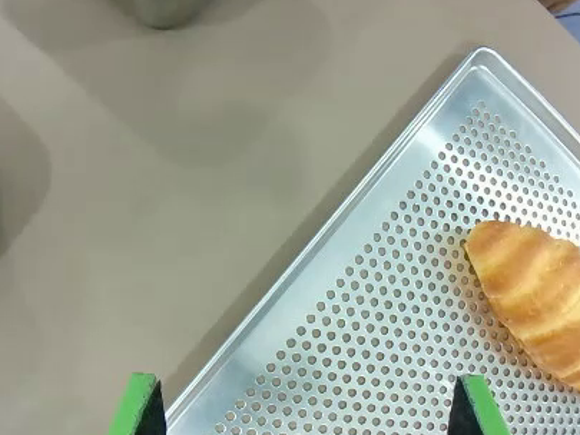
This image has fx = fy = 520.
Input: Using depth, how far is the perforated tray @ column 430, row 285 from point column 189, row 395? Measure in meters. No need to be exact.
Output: approx. 0.14 m
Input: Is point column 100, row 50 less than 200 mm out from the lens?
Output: no
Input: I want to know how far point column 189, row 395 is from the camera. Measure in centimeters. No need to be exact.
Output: approx. 25 cm
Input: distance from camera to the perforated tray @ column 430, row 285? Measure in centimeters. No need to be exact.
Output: approx. 28 cm
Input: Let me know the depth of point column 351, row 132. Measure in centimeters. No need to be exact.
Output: approx. 29 cm
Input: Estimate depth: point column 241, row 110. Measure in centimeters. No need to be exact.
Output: approx. 28 cm
